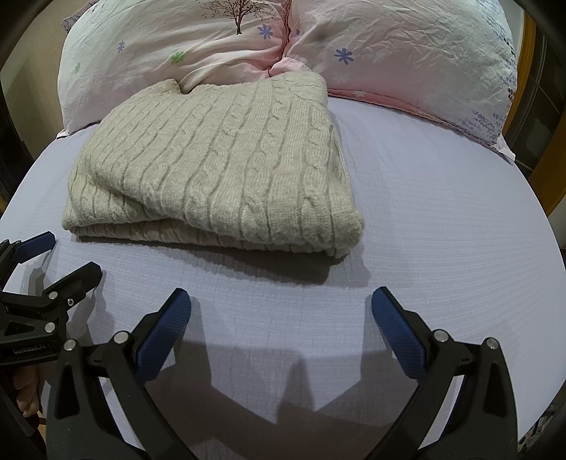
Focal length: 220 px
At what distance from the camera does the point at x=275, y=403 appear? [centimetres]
9.3 centimetres.
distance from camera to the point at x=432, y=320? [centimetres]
11.4 centimetres.
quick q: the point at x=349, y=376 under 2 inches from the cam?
No.
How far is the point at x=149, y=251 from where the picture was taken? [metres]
0.137 metres.
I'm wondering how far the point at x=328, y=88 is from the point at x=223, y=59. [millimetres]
170 millimetres.
